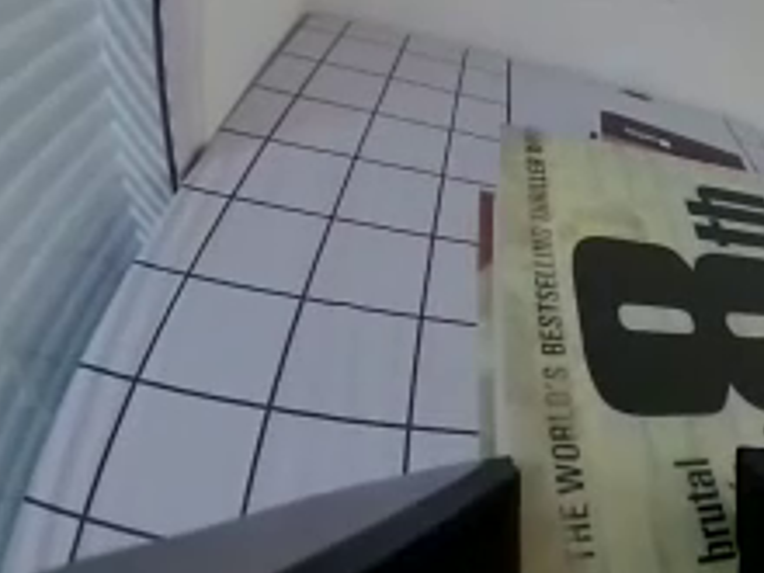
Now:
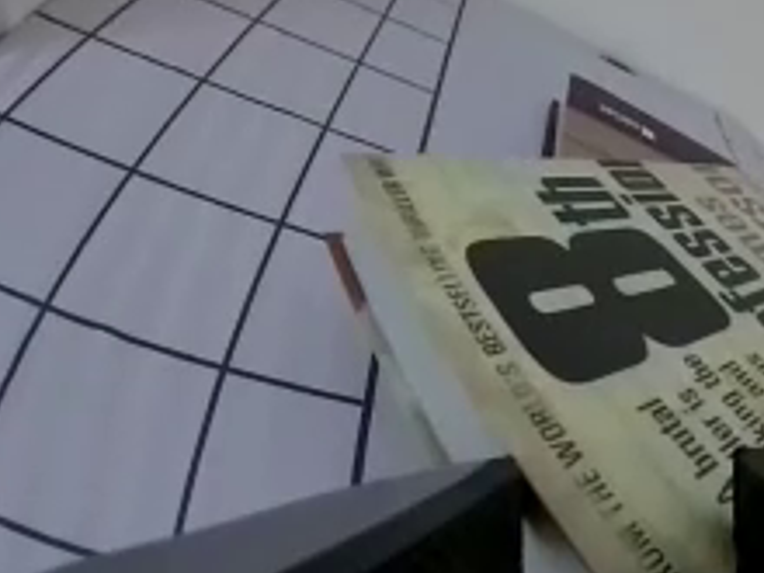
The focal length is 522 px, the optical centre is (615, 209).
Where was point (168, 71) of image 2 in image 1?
[330, 155]
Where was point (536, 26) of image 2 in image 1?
[568, 77]
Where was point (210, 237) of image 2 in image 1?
[393, 251]
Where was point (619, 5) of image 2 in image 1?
[629, 48]
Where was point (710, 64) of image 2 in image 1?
[712, 80]
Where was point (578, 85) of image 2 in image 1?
[607, 118]
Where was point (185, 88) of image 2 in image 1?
[345, 166]
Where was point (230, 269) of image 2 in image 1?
[410, 267]
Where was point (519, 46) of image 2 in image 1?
[558, 97]
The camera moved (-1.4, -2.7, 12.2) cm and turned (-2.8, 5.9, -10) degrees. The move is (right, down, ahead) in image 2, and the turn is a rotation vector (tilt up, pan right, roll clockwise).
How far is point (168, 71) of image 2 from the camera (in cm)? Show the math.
In image 1: (330, 155)
Lens distortion: too large to triangulate
Depth ≈ 20.6 cm
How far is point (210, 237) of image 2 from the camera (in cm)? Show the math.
In image 1: (393, 251)
Lens distortion: too large to triangulate
Depth ≈ 17.4 cm
